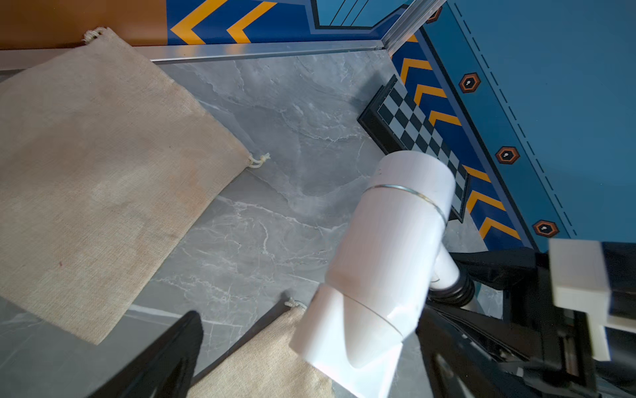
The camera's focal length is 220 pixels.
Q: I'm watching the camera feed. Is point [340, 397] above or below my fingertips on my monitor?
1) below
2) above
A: 1) below
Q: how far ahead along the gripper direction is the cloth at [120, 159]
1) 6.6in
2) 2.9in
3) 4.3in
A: 1) 6.6in
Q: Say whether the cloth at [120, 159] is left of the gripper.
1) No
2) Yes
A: 2) Yes
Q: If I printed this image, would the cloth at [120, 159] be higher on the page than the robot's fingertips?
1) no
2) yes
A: 2) yes
